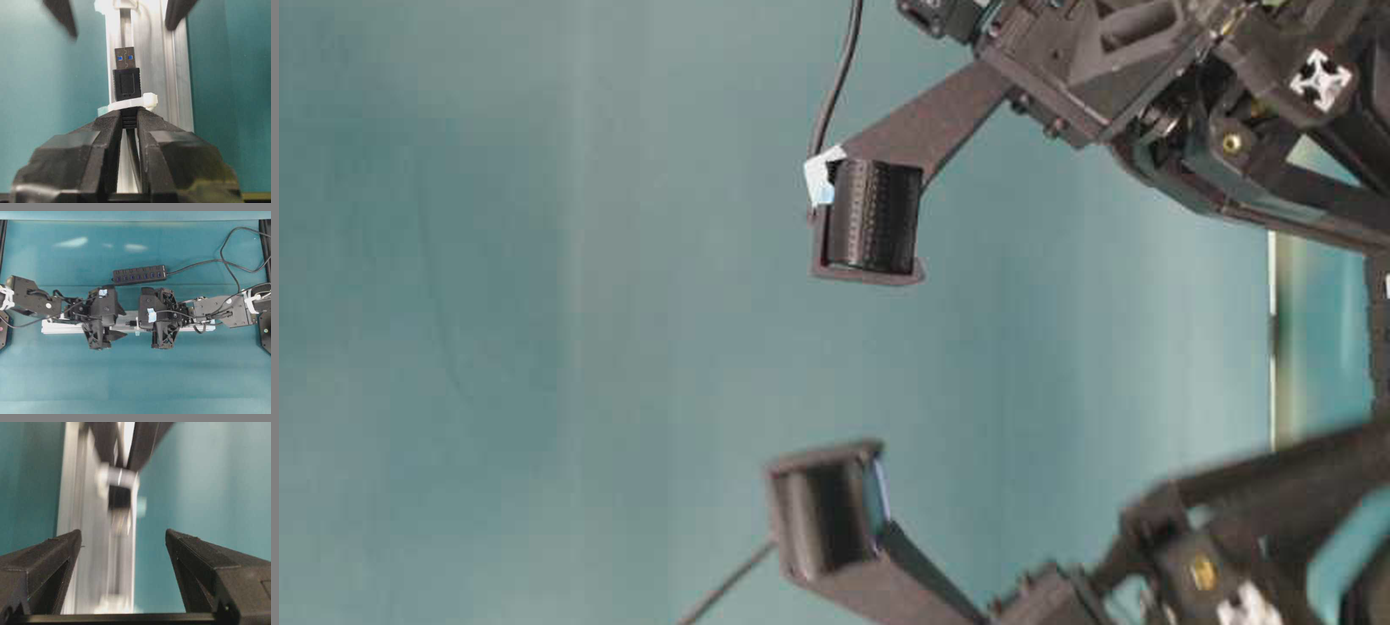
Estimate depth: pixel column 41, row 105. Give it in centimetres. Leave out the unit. 22.1
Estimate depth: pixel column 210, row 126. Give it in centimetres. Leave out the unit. 22.8
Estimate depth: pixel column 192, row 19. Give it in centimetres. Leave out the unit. 23.8
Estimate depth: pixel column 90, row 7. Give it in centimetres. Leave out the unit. 23.2
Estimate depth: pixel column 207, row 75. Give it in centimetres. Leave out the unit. 23.4
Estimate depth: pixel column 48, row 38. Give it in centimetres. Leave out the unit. 22.7
